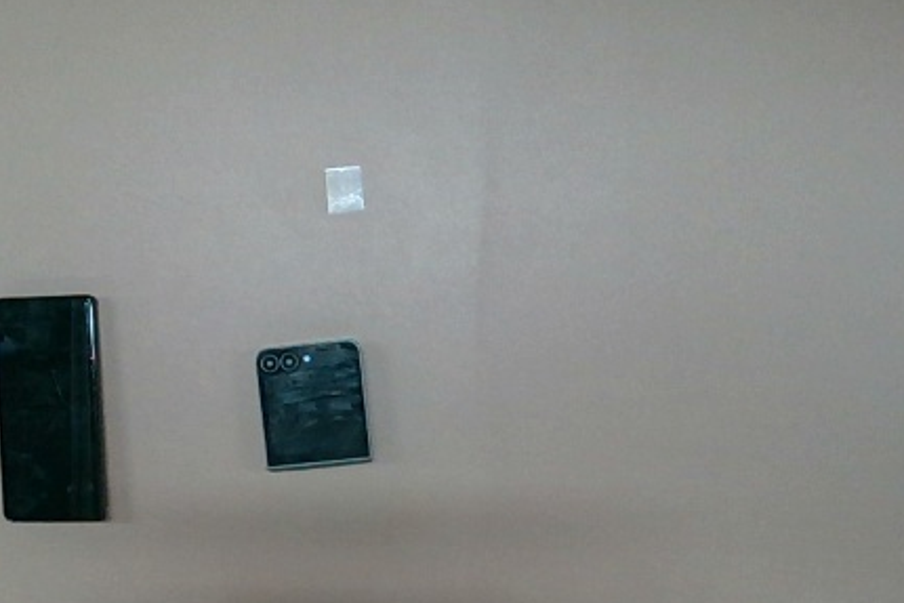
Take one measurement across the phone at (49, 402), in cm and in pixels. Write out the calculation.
Actual size ≈ 15.4 cm
Edge pixels: (43, 298), (56, 520)
Size in the image = √((56 − 43)² + (520 − 298)²) = 222 px
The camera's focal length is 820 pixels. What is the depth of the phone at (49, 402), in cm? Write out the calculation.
Distance = focal length × actual size / size in the image = 820 × 15.4 / 222 = 56.9 cm
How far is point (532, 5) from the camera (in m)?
0.52
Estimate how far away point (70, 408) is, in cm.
55.8
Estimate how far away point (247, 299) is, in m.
0.55
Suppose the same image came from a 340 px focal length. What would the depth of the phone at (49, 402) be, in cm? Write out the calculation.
Distance = focal length × actual size / size in the image = 340 × 15.4 / 222 = 23.6 cm
